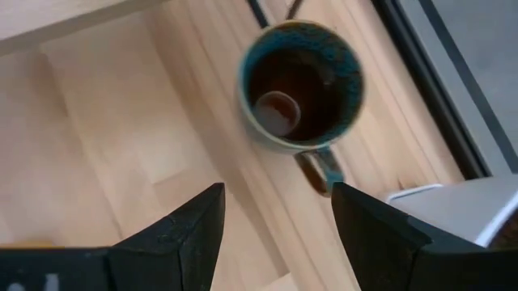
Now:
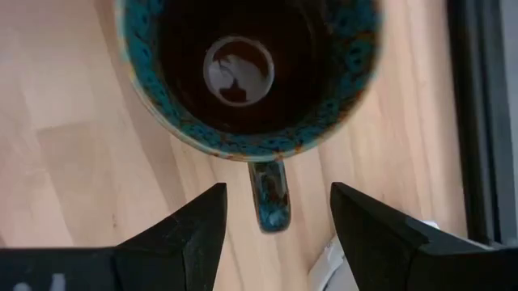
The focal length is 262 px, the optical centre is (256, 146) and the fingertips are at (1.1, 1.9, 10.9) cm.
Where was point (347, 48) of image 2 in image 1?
[346, 82]
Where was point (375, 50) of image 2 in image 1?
[362, 79]
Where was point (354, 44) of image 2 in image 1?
[350, 79]
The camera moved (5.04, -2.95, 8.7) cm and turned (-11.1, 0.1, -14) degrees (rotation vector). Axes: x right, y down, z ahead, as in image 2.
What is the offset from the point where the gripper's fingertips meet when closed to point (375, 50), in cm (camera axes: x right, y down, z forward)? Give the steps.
Same point in image 1: (362, 79)
Lens distortion: small, but the parallax is too slight for a reliable depth
Estimated depth ≈ 10.5 cm
Right of the camera = (x - centre x) * depth / focal length = (375 - 256) * 10.5 / 262 = 4.8 cm
Down from the camera = (y - centre y) * depth / focal length = (50 - 146) * 10.5 / 262 = -3.8 cm
From the fingertips = (right, down, depth) - fingertips = (4.8, -3.8, 10.5) - (1.1, 1.9, 10.9) = (3.7, -5.7, -0.4) cm
Between the fingers? no
